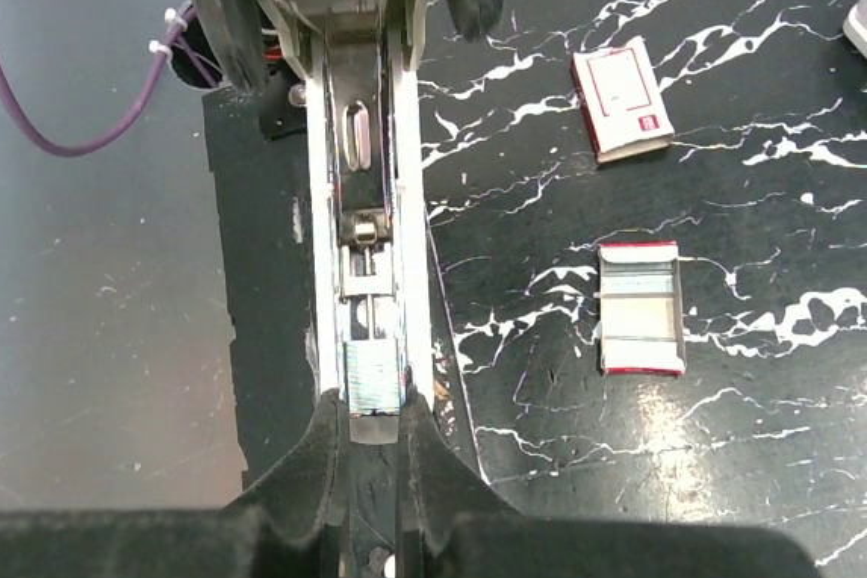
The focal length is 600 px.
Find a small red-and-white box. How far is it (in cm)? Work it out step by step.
Location: (622, 102)
Opposite edges: (584, 110), (658, 89)
Apparent size = sqrt((658 - 584)**2 + (110 - 89)**2) = 77 px
True size ~ 4.1 cm
Distance = focal length * true size / apparent size = 600 * 4.1 / 77 = 31.9 cm
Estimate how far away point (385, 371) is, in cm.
12.4
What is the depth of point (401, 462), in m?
0.099
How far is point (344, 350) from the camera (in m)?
0.125
